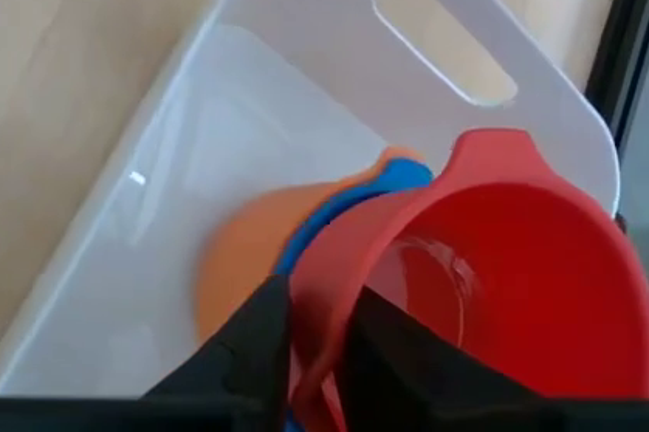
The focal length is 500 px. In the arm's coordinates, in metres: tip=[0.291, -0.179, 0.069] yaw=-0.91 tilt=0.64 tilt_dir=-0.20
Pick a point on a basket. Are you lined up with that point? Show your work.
Basket: pixel (223, 98)
Where the gripper would land, going straight down: (182, 270)
Offset right in the image ≈ 0.014 m
Offset up in the image ≈ 0.061 m
Image right, in the arm's axes = (cos(yaw), sin(yaw)) = (cos(-0.91), sin(-0.91)) = (0.614, -0.790)
Image up, in the arm's axes = (-sin(yaw), cos(yaw)) = (0.790, 0.614)
Move = offset right · image right + offset up · image up = 0.014 · (0.614, -0.790) + 0.061 · (0.790, 0.614) = (0.057, 0.026) m
Goal = tip + move = (0.291, -0.179) + (0.057, 0.026) = (0.348, -0.153) m
Length of the move = √(0.057² + 0.026²) = 0.063 m
Lined up (within 0.02 m)? 0.063 ≥ 0.02, so no
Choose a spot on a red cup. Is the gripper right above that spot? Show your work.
Red cup: pixel (496, 291)
Where the gripper would land, going straight down: (182, 270)
Offset right in the image ≈ 0.060 m
Offset up in the image ≈ -0.002 m
Image right, in the arm's axes = (cos(yaw), sin(yaw)) = (cos(-0.91), sin(-0.91)) = (0.614, -0.790)
Image up, in the arm's axes = (-sin(yaw), cos(yaw)) = (0.790, 0.614)
Move = offset right · image right + offset up · image up = 0.060 · (0.614, -0.790) + (-0.002) · (0.790, 0.614) = (0.035, -0.049) m
Goal = tip + move = (0.291, -0.179) + (0.035, -0.049) = (0.326, -0.228) m
Length of the move = √(0.035² + (-0.049)²) = 0.060 m
Lined up (within 0.02 m)? 0.060 ≥ 0.02, so no
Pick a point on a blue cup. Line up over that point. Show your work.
Blue cup: pixel (408, 175)
Where the gripper would land, going straight down: (182, 270)
Offset right in the image ≈ 0.038 m
Offset up in the image ≈ 0.028 m
Image right, in the arm's axes = (cos(yaw), sin(yaw)) = (cos(-0.91), sin(-0.91)) = (0.614, -0.790)
Image up, in the arm's axes = (-sin(yaw), cos(yaw)) = (0.790, 0.614)
Move = offset right · image right + offset up · image up = 0.038 · (0.614, -0.790) + 0.028 · (0.790, 0.614) = (0.045, -0.013) m
Goal = tip + move = (0.291, -0.179) + (0.045, -0.013) = (0.336, -0.192) m
Length of the move = √(0.045² + (-0.013)²) = 0.047 m
Already lined up (within 0.02 m)? 0.047 ≥ 0.02, so no
